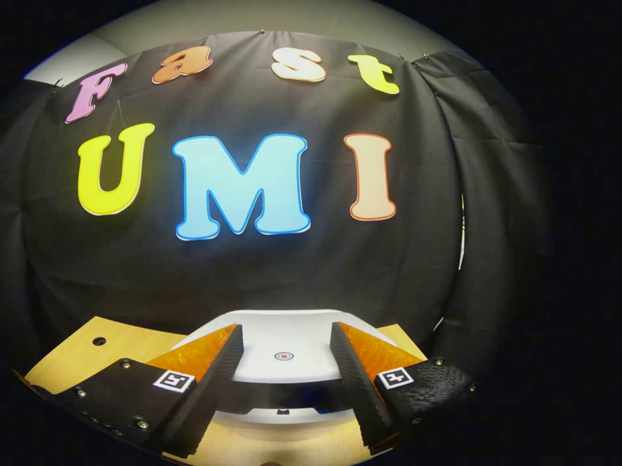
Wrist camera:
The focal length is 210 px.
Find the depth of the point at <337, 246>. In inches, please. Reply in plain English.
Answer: The camera sees the point at <337, 246> at a depth of 22.1 inches.
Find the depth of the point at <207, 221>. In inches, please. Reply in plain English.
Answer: The camera sees the point at <207, 221> at a depth of 17.7 inches.
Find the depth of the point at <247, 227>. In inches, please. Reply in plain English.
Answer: The camera sees the point at <247, 227> at a depth of 19.0 inches.
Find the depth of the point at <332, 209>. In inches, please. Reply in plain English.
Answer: The camera sees the point at <332, 209> at a depth of 21.2 inches.
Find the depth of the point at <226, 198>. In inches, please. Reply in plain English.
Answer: The camera sees the point at <226, 198> at a depth of 17.8 inches.
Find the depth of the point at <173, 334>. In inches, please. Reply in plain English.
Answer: The camera sees the point at <173, 334> at a depth of 17.6 inches.
